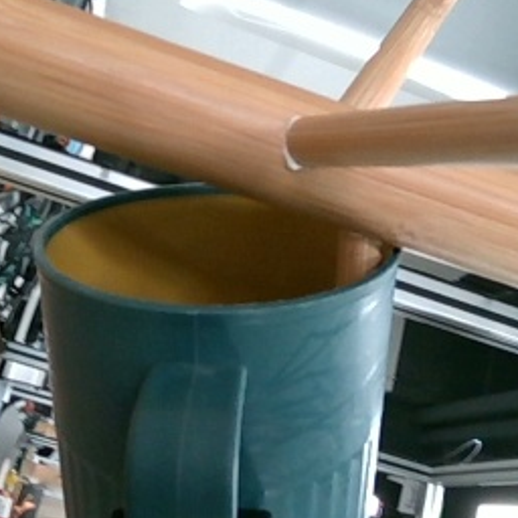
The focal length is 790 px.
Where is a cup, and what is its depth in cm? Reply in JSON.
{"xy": [217, 369], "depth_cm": 14.3}
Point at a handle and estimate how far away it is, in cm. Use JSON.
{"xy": [185, 429], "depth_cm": 13.0}
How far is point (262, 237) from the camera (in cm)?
20.4
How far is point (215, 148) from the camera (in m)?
0.15
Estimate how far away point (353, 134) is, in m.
0.13
